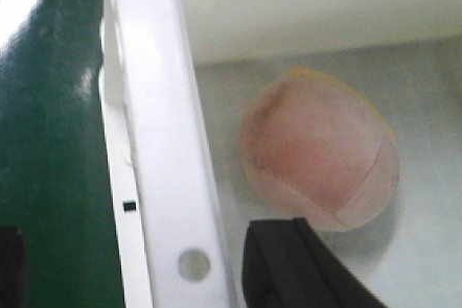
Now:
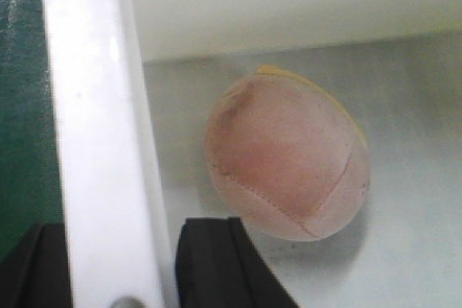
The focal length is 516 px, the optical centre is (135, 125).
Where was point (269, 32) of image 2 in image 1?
[296, 38]
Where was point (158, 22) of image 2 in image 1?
[193, 29]
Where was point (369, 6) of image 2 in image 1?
[391, 13]
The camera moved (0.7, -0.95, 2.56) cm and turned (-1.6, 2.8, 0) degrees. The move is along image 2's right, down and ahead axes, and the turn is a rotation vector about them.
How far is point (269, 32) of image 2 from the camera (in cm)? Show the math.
In image 1: (296, 38)
Lens distortion: small
Corrected for the turn = (296, 38) rotated by (1.6, -2.8, 0) degrees = (269, 24)
Disparity in y = 24 - 32 = -8 px, too small to triangulate
Estimated depth: about 31.1 cm
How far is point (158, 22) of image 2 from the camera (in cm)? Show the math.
In image 1: (193, 29)
Lens distortion: small
Corrected for the turn = (193, 29) rotated by (1.6, -2.8, 0) degrees = (168, 14)
Disparity in x = 168 - 158 = 10 px
Pixels from centre = 168 - 135 = 33 px
Depth = (focal length * move right - pixels from centre * move ahead) / disparity = (516 * 0.7 - 33 * 2.56) / 10 = (361.2 - 84.48) / 10 = 276.72 / 10 = 27.7 cm
